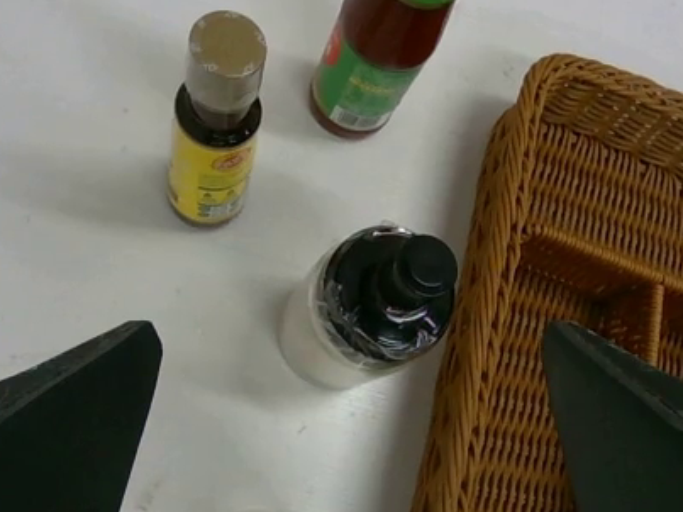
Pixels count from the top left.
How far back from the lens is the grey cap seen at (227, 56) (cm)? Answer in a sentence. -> The grey cap seen at (227, 56) appears at a camera distance of 24 centimeters.
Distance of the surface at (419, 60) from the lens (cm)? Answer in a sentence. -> The distance from the camera to the surface at (419, 60) comes out to 33 centimeters.
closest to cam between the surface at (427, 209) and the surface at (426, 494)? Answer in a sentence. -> Of the two, the surface at (427, 209) and the surface at (426, 494), the one nearest the camera is the surface at (426, 494).
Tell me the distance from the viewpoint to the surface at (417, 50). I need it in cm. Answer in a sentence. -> From the lens, the surface at (417, 50) is about 33 centimeters away.
